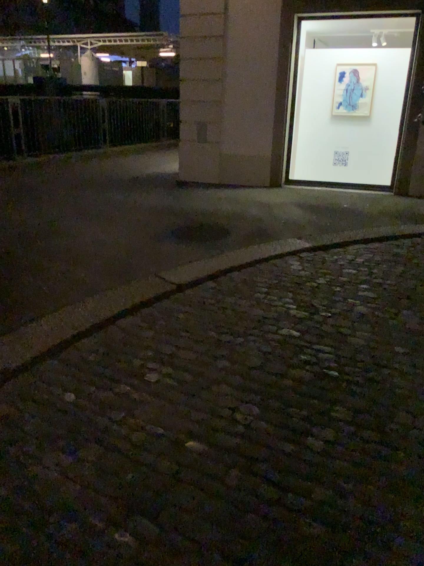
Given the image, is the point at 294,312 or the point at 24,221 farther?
the point at 24,221

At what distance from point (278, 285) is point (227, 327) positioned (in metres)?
0.76

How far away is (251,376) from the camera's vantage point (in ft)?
7.80

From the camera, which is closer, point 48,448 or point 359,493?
point 359,493

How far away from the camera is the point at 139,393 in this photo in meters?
2.26

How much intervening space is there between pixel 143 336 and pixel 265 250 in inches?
69.5

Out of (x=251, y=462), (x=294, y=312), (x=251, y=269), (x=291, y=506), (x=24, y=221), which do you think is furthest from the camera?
(x=24, y=221)

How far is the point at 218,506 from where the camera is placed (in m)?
1.60

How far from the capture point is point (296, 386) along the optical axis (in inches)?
89.7

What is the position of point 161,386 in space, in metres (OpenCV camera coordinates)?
(-0.25, 0.54, 2.31)

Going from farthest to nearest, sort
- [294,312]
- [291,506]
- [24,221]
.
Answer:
[24,221], [294,312], [291,506]

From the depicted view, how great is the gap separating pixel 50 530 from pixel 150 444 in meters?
0.49

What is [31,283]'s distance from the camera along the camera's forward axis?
3.37 m

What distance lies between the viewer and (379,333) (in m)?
2.73

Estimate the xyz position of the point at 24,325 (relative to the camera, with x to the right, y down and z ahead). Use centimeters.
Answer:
(-113, 29, 283)

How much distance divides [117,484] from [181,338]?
3.71 feet

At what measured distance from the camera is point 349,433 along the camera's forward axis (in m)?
1.94

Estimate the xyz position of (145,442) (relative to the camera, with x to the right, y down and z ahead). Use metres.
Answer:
(-0.27, 0.68, 1.93)

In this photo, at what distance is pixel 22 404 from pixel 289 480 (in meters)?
1.28

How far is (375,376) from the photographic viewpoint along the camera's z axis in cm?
233

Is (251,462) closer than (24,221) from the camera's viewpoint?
Yes

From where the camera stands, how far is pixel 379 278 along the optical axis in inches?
139

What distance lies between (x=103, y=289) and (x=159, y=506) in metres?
1.96
